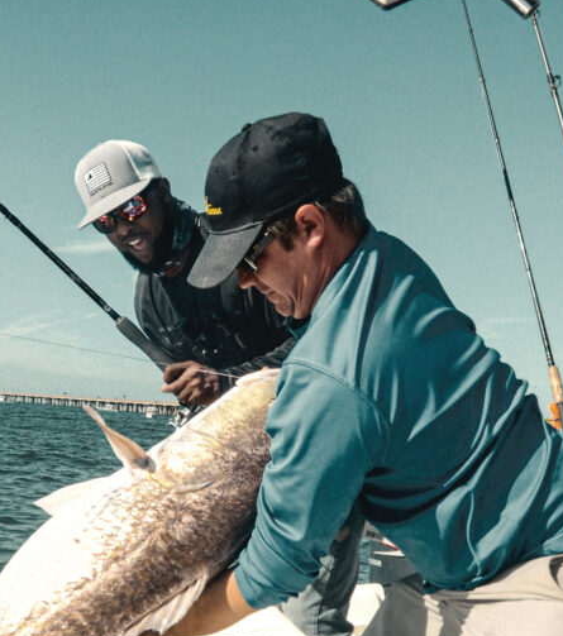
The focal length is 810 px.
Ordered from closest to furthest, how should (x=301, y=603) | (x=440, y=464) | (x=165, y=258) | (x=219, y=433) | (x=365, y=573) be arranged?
1. (x=440, y=464)
2. (x=219, y=433)
3. (x=301, y=603)
4. (x=165, y=258)
5. (x=365, y=573)

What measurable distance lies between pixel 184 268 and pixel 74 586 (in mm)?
2622

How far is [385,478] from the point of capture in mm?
2259

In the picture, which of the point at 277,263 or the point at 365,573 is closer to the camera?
the point at 277,263

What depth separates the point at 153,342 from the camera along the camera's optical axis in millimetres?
4897

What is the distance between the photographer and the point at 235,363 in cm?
474

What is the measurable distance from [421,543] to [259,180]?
112cm

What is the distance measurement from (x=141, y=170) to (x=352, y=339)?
283 centimetres

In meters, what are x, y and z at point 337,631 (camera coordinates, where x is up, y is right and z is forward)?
(-1.63, 0.29, 4.04)

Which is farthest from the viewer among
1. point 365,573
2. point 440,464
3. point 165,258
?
point 365,573

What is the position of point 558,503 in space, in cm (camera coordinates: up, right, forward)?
(-52, 77, 227)

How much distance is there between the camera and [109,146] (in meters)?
4.60

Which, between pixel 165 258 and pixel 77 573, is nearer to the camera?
pixel 77 573

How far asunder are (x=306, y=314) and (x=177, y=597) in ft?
3.24

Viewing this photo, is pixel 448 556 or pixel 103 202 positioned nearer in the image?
pixel 448 556

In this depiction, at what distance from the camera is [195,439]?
8.92ft

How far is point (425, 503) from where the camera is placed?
89.0 inches

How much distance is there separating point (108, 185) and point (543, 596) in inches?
128

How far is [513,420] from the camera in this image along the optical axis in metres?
2.29

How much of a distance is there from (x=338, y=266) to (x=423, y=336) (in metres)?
0.35

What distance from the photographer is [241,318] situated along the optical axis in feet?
14.9

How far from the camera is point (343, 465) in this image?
82.9 inches

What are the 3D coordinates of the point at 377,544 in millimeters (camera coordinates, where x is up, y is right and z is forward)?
(-1547, 660, 5421)
